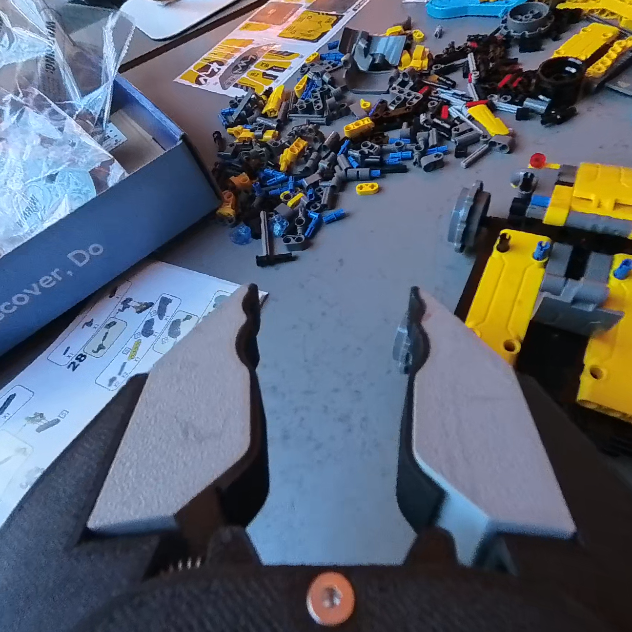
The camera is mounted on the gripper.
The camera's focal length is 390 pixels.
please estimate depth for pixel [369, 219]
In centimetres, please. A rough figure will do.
27 centimetres, roughly.
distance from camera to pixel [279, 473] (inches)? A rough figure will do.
I'd estimate 8 inches.
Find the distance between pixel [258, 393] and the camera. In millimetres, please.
90 millimetres.
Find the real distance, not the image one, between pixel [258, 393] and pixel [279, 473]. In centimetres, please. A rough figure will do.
Around 12 centimetres, point to point.
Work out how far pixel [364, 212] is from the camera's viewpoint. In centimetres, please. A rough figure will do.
I'd estimate 27 centimetres.
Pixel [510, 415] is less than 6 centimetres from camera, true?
no
